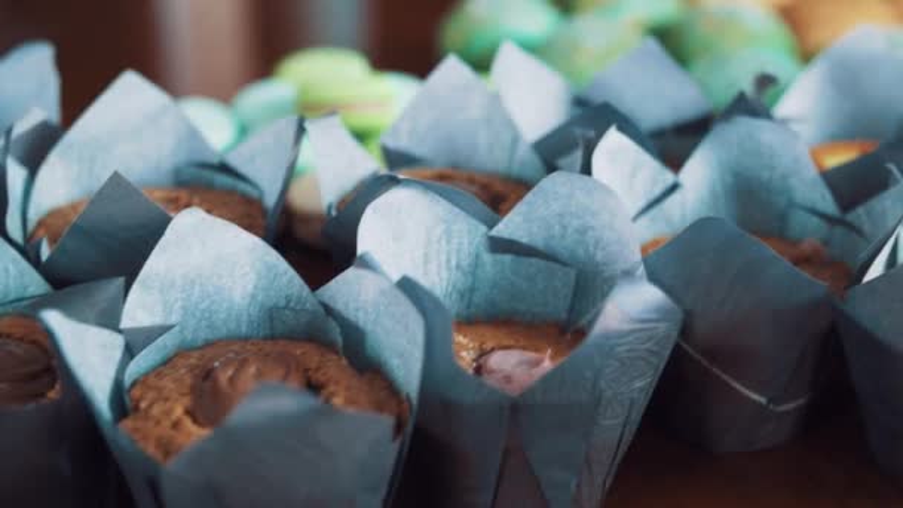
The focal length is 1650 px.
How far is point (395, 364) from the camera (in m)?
0.420
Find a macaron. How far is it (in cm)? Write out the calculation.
Pixel: (340, 88)
Opposite edges: (282, 60), (394, 115)
Apparent span = √((394 − 282)² + (115 − 60)²) = 125 px
True span ≈ 4.7 cm
Depth = focal length × true span ÷ apparent span = 1650 × 4.7 ÷ 125 = 62.0 cm
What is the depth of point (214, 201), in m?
0.514
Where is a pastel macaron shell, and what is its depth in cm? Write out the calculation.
Pixel: (588, 45)
Opposite edges: (544, 60), (642, 28)
Apparent span = √((642 − 544)² + (60 − 28)²) = 103 px
True span ≈ 3.9 cm
Depth = focal length × true span ÷ apparent span = 1650 × 3.9 ÷ 103 = 62.5 cm
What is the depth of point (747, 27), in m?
0.633
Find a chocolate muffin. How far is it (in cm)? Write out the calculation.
Pixel: (232, 378)
Opposite edges: (131, 404), (383, 378)
Apparent span = √((383 − 131)² + (404 − 378)²) = 253 px
True span ≈ 6.5 cm
Depth = focal length × true span ÷ apparent span = 1650 × 6.5 ÷ 253 = 42.4 cm
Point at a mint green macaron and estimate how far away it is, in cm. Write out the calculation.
Pixel: (744, 73)
Opposite edges: (695, 77), (801, 69)
Apparent span = √((801 − 695)² + (77 − 69)²) = 106 px
True span ≈ 3.8 cm
Depth = focal length × true span ÷ apparent span = 1650 × 3.8 ÷ 106 = 59.2 cm
